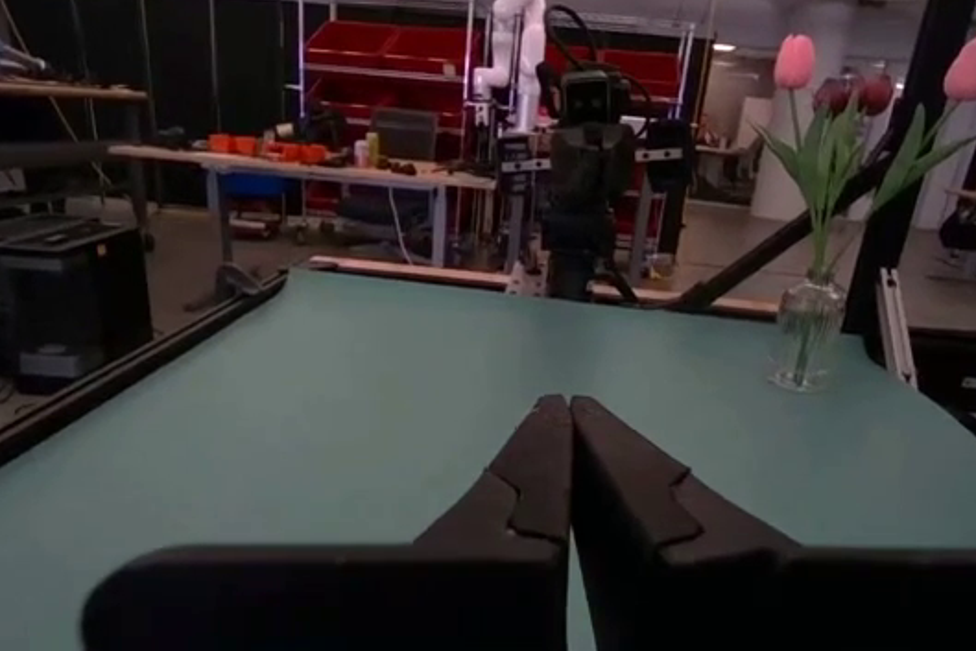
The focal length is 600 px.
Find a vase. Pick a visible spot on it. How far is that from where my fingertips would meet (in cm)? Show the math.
Where the fingertips would meet: at (576, 428), depth ≈ 11.0 cm
Vase: at (814, 299), depth ≈ 59.4 cm
Forward = object depth − fingertip depth = 59.4 − 11.0 = 48.4 cm
Right of the fingertips ≈ 28.3 cm
Down from the fingertips ≈ -4.4 cm
Distance = √(forward² + right² + down²) = √(48.4² + 28.3² + (-4.4)²) = 56.2 cm
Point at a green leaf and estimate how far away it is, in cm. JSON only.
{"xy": [912, 144], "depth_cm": 51.3}
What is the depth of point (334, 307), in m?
0.705
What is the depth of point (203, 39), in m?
4.132
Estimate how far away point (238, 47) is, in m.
4.165
